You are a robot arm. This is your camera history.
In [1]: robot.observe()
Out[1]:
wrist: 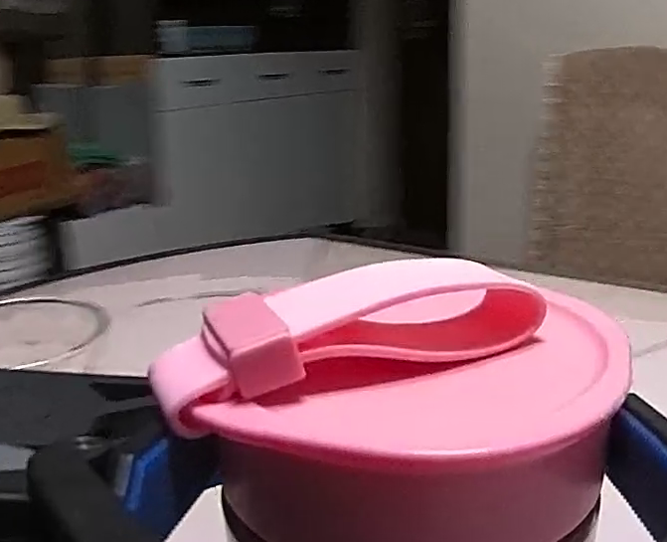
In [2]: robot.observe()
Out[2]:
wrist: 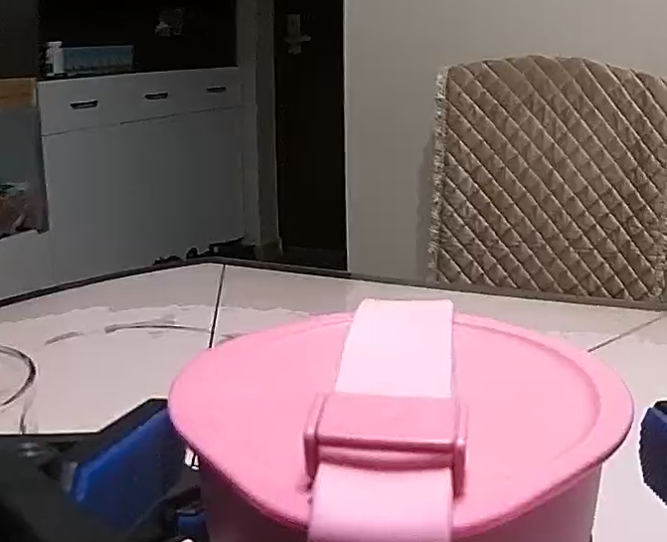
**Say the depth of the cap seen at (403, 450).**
9.9 cm.

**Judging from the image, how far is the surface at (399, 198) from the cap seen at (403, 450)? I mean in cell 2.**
140.5 cm.

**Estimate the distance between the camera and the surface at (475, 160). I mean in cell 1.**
148.2 cm.

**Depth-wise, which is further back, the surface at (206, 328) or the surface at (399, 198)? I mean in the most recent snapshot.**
The surface at (399, 198).

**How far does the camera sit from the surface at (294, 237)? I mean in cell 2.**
333.4 cm.

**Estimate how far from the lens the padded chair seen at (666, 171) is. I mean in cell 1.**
109.8 cm.

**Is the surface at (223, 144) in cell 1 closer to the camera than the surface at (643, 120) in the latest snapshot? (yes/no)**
No.

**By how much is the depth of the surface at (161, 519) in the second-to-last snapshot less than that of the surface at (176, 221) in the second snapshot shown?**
270.2 cm.

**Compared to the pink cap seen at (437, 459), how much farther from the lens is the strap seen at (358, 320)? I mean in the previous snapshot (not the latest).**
3.7 cm.

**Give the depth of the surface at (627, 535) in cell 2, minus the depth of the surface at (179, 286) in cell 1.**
-31.6 cm.

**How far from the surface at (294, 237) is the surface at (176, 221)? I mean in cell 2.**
67.8 cm.

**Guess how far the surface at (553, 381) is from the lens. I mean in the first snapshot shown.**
12.3 cm.

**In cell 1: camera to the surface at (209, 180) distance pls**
251.7 cm.

